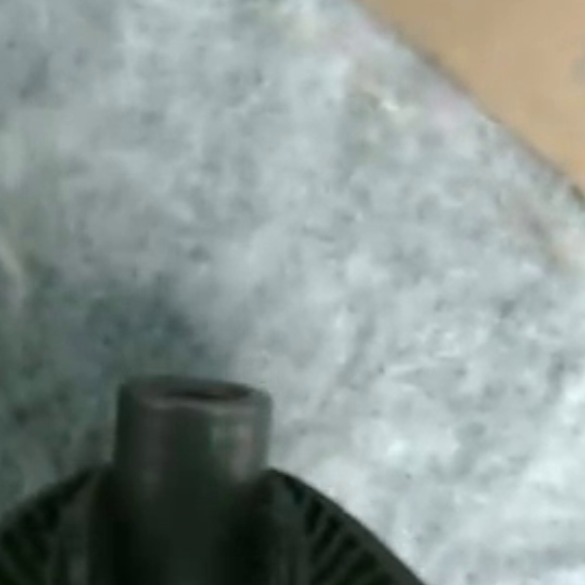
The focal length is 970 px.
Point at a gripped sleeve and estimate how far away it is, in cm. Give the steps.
Location: (185, 531)
Opposite edges: (89, 540), (269, 540)
Span in the image = 269 − 89 = 180 px
Physical span ≈ 2.0 cm
Distance from the camera = focal length × physical span ÷ span in the image = 970 × 2.0 ÷ 180 = 10.8 cm
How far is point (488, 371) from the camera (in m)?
0.14
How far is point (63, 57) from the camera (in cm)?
13.5
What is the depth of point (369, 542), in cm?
10.6
